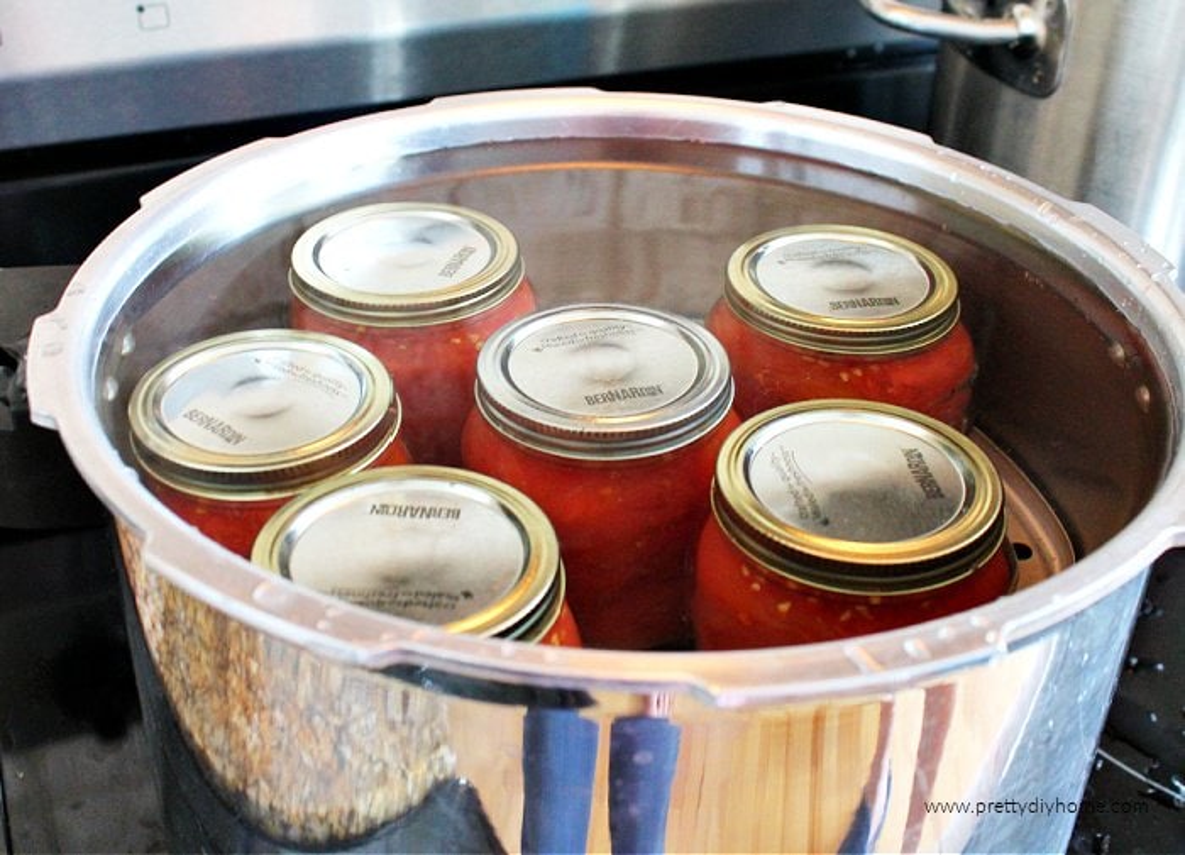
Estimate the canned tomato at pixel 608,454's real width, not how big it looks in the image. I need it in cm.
9.0 centimeters
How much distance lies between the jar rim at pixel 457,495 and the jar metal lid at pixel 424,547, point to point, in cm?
2.4 centimeters
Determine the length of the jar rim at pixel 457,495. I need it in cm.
6.5 centimeters
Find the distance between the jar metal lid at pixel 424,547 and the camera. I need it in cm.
45.2 centimeters
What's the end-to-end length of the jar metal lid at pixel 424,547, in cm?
6.8 centimeters
